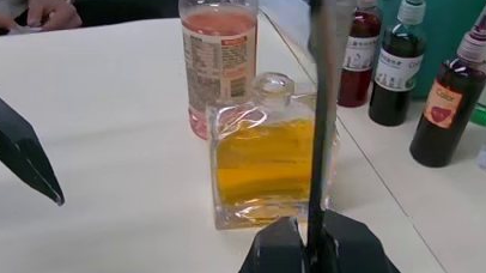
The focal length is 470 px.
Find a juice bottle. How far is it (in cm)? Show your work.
Pixel: (218, 0)
Opposite edges: (182, 24), (256, 24)
Size in the image = 256 - 182 = 74 px
True size ~ 5.9 cm
Distance = focal length * true size / size in the image = 470 * 5.9 / 74 = 37.5 cm
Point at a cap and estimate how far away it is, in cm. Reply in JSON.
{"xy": [412, 8], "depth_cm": 39.5}
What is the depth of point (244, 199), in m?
0.35
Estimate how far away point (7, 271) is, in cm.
32.6
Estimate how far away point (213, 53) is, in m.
0.38
